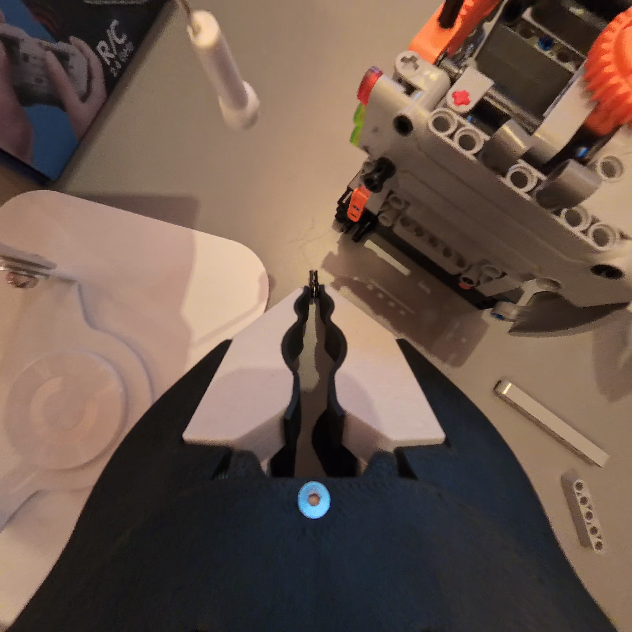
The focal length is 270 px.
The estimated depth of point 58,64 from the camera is 5 inches.
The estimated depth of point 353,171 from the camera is 7 inches.
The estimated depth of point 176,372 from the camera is 6 inches.
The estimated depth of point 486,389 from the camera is 6 inches.
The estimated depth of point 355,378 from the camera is 3 inches.
